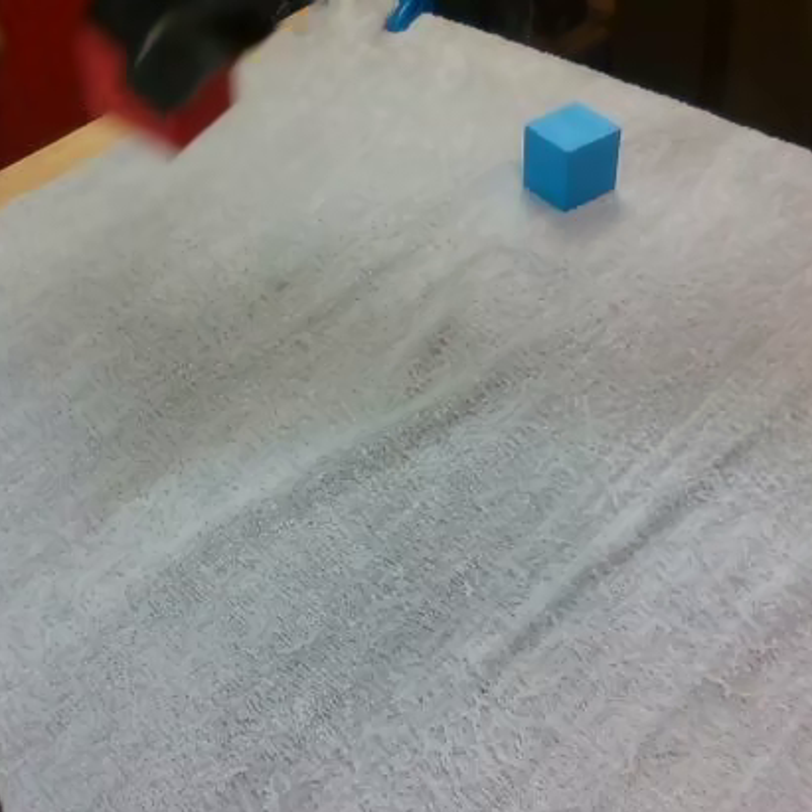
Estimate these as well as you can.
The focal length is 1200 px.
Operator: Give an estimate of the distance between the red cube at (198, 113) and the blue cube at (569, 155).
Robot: 12.1 in.
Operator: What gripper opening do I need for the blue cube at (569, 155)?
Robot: 2.1 in.
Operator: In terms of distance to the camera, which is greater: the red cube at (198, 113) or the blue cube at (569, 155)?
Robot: The blue cube.
